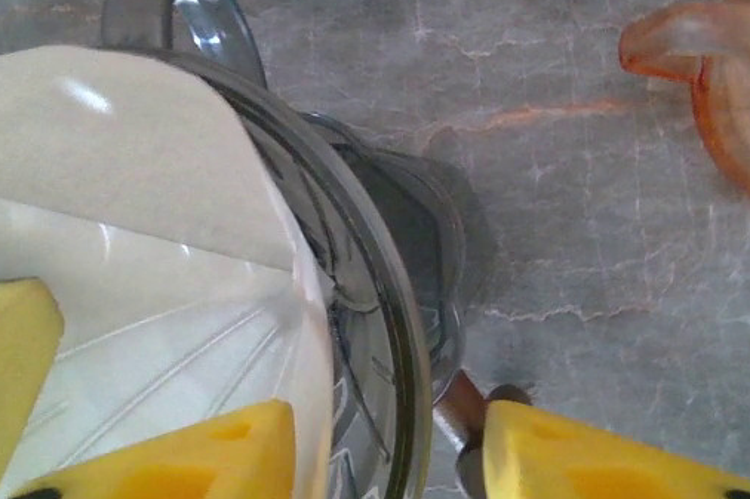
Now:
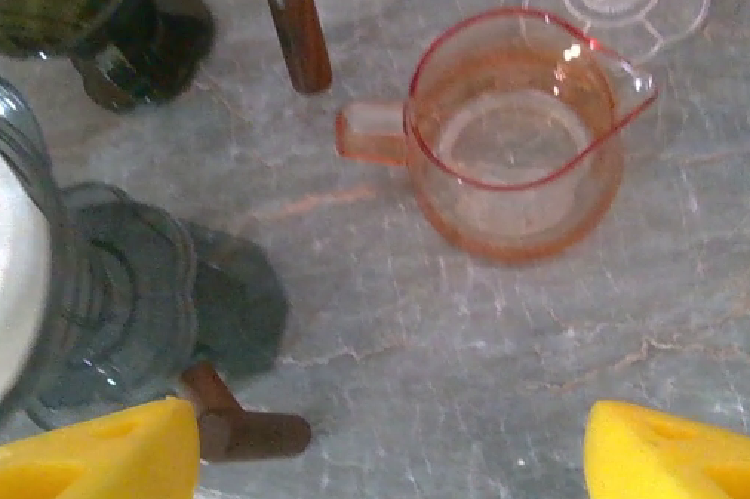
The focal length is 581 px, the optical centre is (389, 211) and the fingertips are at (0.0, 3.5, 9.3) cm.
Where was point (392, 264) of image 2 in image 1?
[640, 207]
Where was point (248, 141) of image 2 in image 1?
[440, 19]
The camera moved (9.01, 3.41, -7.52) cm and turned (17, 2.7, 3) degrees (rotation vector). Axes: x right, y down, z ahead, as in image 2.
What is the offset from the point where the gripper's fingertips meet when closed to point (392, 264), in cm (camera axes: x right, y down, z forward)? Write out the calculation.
Match in image 1: (640, 207)
Lens distortion: small
Corrected for the turn = (640, 207) rotated by (-17, -2.7, -3) degrees = (621, 369)
Parallax in x = 621 - 392 = 229 px
Pixels from centre = 621 - 389 = 232 px
Depth = (focal length * move right - pixels from centre * move ahead) / parallax = (581 * 9.01 - 232 * (-7.52)) / 229 = (5234.81 - (-1744.64)) / 229 = 6979.45 / 229 = 30.5 cm
Right of the camera = (x - centre x) * depth / focal length = (392 - 389) * 30.5 / 581 = 0.2 cm
Down from the camera = (y - centre y) * depth / focal length = (264 - 211) * 30.5 / 581 = 2.8 cm
Offset = (right, down, depth) - fingertips = (0.2, 2.8, 30.5) - (0.0, 3.5, 9.3) = (0.2, -0.7, 21.2) cm
Would the fingertips close on that exact spot? no
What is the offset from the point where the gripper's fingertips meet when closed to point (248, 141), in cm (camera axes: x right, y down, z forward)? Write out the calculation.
Match in image 1: (440, 19)
Lens distortion: small
Corrected for the turn = (440, 19) rotated by (-17, -2.7, -3) degrees = (405, 197)
Parallax in x = 405 - 248 = 157 px
Pixels from centre = 405 - 389 = 16 px
Depth = (focal length * move right - pixels from centre * move ahead) / parallax = (581 * 9.01 - 16 * (-7.52)) / 157 = (5234.81 - (-120.32)) / 157 = 5355.13 / 157 = 34.1 cm
Right of the camera = (x - centre x) * depth / focal length = (248 - 389) * 34.1 / 581 = -8.3 cm
Down from the camera = (y - centre y) * depth / focal length = (141 - 211) * 34.1 / 581 = -4.1 cm
Offset = (right, down, depth) - fingertips = (-8.3, -4.1, 34.1) - (0.0, 3.5, 9.3) = (-8.3, -7.6, 24.8) cm
Would the fingertips close on that exact spot? no
